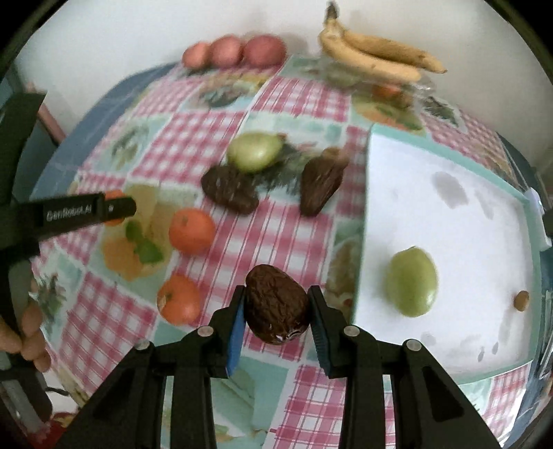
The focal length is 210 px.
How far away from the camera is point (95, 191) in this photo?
213mm

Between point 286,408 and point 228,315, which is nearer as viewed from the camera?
point 228,315

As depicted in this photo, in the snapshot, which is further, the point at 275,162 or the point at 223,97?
the point at 223,97

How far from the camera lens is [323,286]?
0.515 feet

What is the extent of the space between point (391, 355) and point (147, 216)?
22.8 centimetres

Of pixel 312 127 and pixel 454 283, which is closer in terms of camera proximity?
pixel 454 283

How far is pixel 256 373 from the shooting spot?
0.13 m

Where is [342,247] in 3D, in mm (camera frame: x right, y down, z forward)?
(55, 8, 167)

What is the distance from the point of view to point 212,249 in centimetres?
17.3

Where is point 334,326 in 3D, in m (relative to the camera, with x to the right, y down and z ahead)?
(0.024, 0.036, 0.077)

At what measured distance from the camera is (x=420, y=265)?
0.384 feet

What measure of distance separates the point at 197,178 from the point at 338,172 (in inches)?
5.46

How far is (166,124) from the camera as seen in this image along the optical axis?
0.814ft

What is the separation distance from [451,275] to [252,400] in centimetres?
20.2

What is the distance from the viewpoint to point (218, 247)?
17.4 cm

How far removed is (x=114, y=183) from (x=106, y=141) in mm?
142

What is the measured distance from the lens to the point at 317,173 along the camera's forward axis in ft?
0.54

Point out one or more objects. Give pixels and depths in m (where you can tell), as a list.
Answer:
- white tray (484, 213)
- wrinkled dark fruit (276, 303): 0.093 m
- small nut (521, 300)
